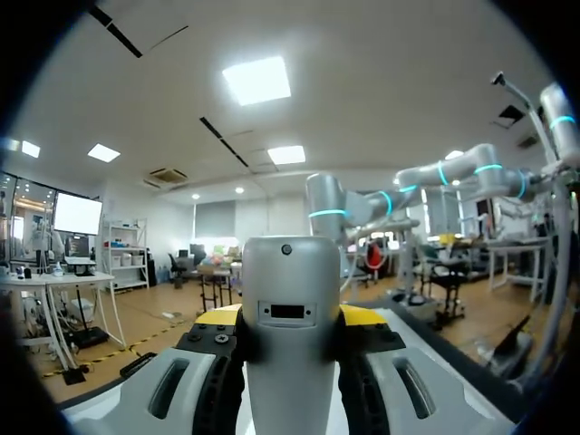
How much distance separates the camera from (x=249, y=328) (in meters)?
0.079

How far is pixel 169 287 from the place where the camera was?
3.826m

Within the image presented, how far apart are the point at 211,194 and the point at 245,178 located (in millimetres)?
1364

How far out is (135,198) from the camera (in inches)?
143.16

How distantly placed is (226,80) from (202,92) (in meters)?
0.329

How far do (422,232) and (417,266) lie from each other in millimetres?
1557

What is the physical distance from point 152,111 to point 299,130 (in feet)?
6.889

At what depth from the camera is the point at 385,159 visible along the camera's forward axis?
11.325 ft

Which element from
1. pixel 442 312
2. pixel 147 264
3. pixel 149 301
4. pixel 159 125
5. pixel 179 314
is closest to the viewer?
pixel 442 312

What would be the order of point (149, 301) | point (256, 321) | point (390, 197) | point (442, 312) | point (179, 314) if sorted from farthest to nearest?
point (149, 301) > point (179, 314) > point (442, 312) > point (390, 197) > point (256, 321)

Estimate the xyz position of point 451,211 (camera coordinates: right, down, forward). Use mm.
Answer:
(3952, -319, 3634)

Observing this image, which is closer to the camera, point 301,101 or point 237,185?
point 301,101

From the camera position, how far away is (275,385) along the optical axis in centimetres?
6.9

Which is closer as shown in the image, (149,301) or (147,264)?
(149,301)

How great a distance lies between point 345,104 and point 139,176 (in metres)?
4.333

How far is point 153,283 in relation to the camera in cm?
381.3

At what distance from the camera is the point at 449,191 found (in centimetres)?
369.3

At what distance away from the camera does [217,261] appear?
213.0 cm

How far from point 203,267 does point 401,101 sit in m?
3.194

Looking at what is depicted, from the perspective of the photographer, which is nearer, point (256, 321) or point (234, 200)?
point (256, 321)

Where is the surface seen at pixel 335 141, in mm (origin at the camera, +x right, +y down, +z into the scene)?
(684, -1370, 2935)

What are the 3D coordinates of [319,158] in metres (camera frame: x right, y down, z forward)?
(0.481, -1.278, 3.539)

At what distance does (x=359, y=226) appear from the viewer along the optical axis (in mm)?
548
